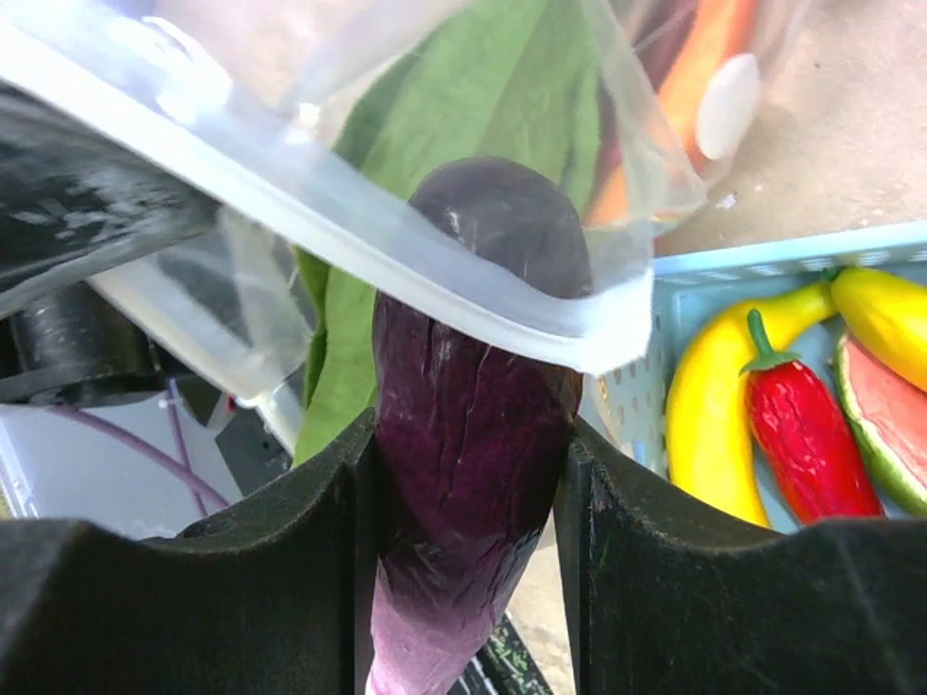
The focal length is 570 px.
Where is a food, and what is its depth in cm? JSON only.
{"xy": [800, 427], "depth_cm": 19.9}
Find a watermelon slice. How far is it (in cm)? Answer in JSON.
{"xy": [884, 406], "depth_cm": 19.6}
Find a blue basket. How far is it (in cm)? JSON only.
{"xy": [706, 296], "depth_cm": 24.4}
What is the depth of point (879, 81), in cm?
20.8
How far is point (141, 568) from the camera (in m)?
0.043
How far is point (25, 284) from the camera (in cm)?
9.2
